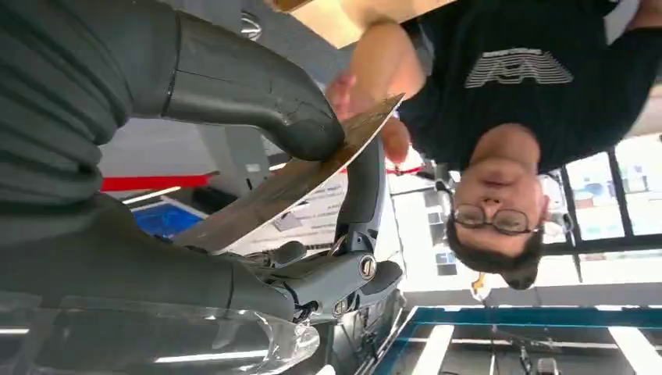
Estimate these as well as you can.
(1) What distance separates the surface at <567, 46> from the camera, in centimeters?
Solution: The surface at <567, 46> sits about 62.6 cm away.
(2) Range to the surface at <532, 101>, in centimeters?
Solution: Somewhere near 64.5 cm.
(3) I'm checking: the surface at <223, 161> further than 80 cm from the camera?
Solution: yes
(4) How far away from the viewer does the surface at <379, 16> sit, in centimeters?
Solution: It's roughly 56.8 cm from the lens.
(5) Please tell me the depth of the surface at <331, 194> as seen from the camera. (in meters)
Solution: Approximately 6.102 m.
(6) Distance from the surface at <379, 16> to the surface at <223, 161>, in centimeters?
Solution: About 85.1 cm apart.
